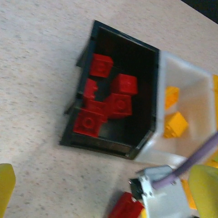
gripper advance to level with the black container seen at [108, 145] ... 13.7 cm
